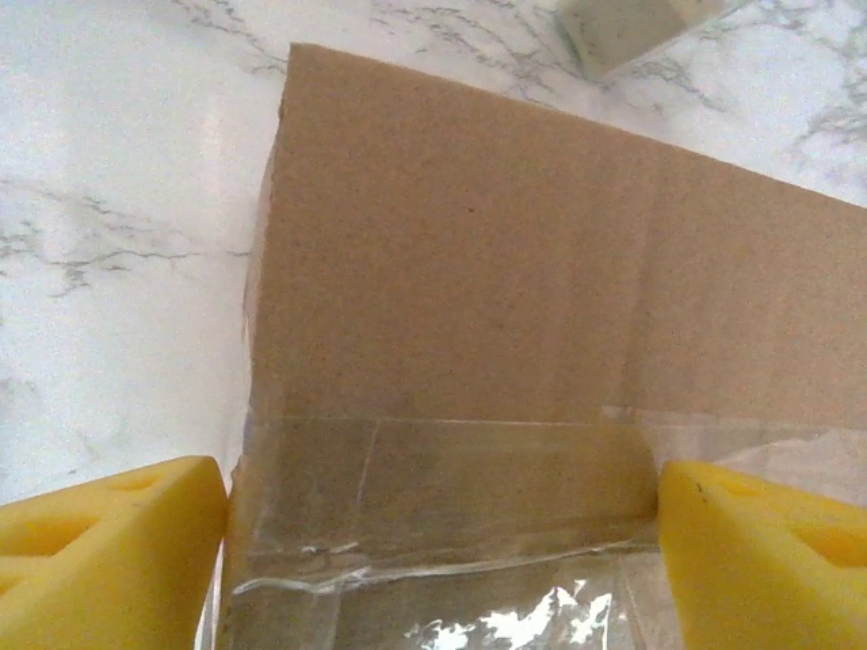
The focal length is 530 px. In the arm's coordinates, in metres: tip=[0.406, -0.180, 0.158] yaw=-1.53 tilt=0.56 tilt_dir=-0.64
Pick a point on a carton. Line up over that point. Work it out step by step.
Carton: at (485, 270)
Going straight down, the gripper lands at: (436, 487)
Error right in the picture ≈ -0.001 m
Error up in the picture ≈ 0.039 m
Picture right, in the arm's axes = (cos(yaw), sin(yaw)) = (cos(-1.53), sin(-1.53)) = (0.041, -0.999)
Picture up, in the arm's axes = (-sin(yaw), cos(yaw)) = (0.999, 0.041)
Move = error right × picture right + error up × picture up = -0.001 × (0.041, -0.999) + 0.039 × (0.999, 0.041) = (0.039, 0.003) m
New position = tip + move = (0.406, -0.180) + (0.039, 0.003) = (0.445, -0.177) m
Length of the move = √(0.039² + 0.003²) = 0.039 m
Lined up before the move (within 0.02 m)? 0.039 ≥ 0.02, so no
